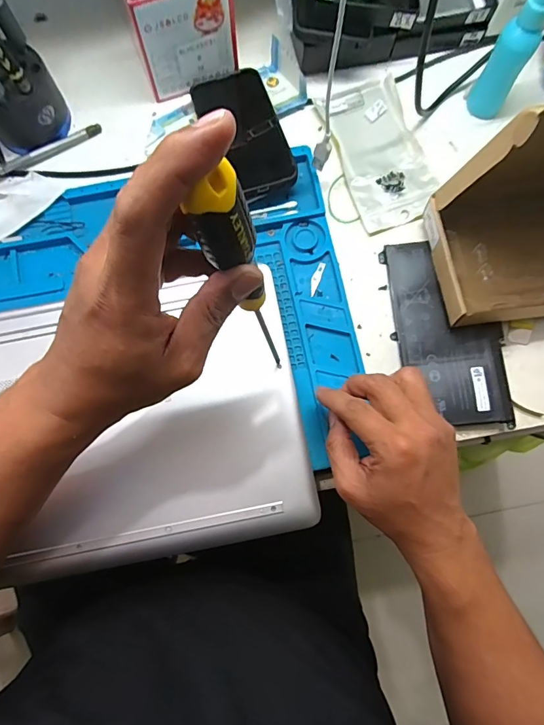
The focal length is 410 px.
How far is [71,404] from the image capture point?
0.228m

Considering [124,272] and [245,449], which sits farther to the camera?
[245,449]

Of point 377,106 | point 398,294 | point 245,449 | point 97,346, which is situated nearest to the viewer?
point 97,346

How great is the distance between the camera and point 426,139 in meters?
0.470

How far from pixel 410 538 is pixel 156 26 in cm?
49.1

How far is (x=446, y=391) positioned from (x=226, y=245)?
10.10 inches

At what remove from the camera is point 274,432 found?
1.153 feet

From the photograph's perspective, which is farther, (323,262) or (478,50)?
(478,50)

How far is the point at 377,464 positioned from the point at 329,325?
15.6cm

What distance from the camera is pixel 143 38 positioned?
41.8 centimetres

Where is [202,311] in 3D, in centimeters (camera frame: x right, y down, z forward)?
(-3.8, -2.5, 22.7)

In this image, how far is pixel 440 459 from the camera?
11.54 inches

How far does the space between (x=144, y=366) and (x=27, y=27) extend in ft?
1.692

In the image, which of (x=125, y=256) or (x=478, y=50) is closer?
(x=125, y=256)

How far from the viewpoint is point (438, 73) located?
19.43 inches

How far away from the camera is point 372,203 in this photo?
444mm

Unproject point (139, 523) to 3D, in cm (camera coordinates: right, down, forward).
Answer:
(-11.4, 14.0, 33.7)

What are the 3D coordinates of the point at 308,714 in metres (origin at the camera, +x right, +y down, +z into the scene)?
(0.022, 0.215, 0.226)

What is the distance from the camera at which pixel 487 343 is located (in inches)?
15.26

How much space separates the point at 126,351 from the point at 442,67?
49.4cm

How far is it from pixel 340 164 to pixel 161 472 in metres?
0.354

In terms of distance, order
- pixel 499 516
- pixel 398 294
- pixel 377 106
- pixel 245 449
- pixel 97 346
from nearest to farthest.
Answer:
1. pixel 97 346
2. pixel 245 449
3. pixel 398 294
4. pixel 377 106
5. pixel 499 516

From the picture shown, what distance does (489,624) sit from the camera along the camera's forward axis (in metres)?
0.288
